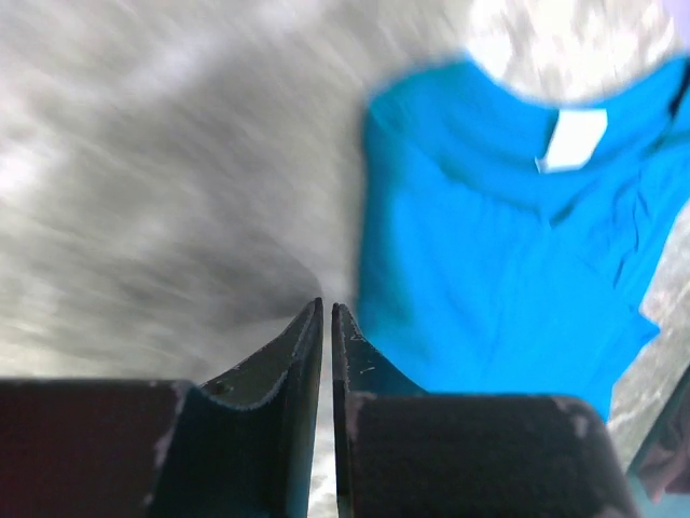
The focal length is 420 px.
1. From the camera, how far is pixel column 175, row 313? Round it. Reply in plain English.
In this image, the depth of pixel column 175, row 313 is roughly 13 cm.
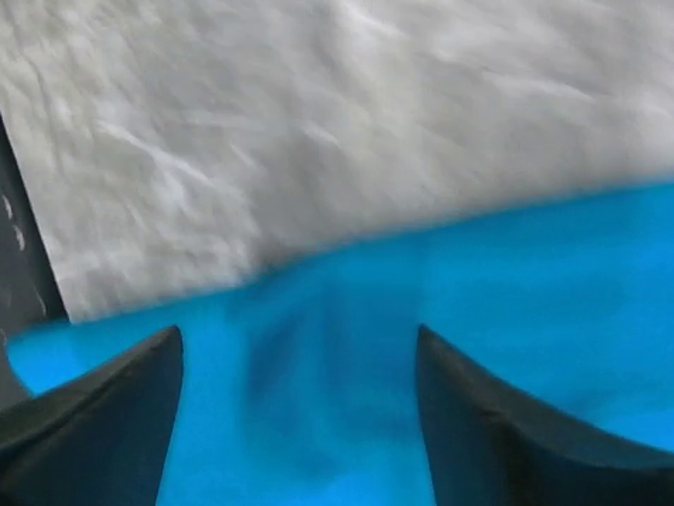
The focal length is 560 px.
2. From the camera, how far is pixel column 633, row 352? Round it. Reply in plain English.
In this image, the depth of pixel column 633, row 352 is roughly 20 cm.
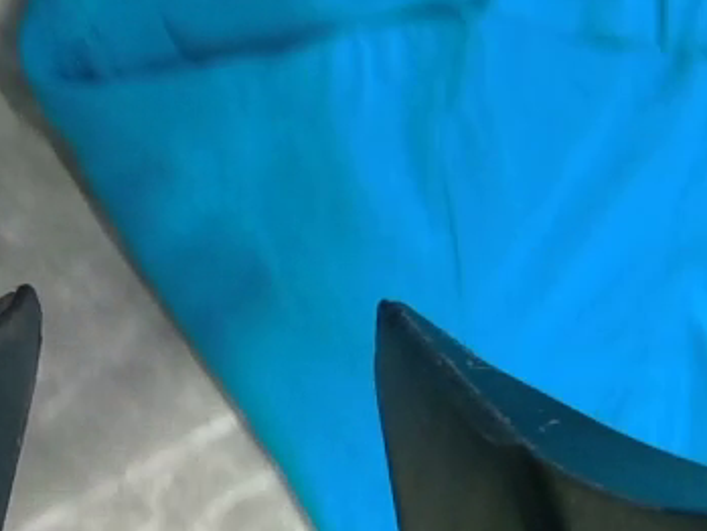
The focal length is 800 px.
3. From the camera, how far is pixel column 337, row 384? Round it. Reply in plain English.
In this image, the depth of pixel column 337, row 384 is roughly 23 cm.
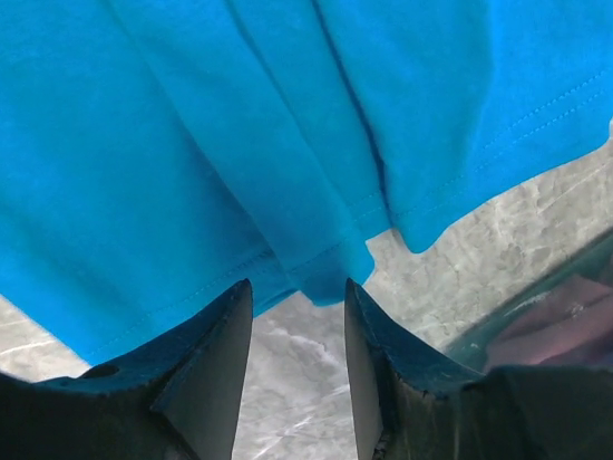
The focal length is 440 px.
4. From the camera, how far is pixel column 127, row 208? Round it. Reply in plain English.
In this image, the depth of pixel column 127, row 208 is roughly 14 cm.
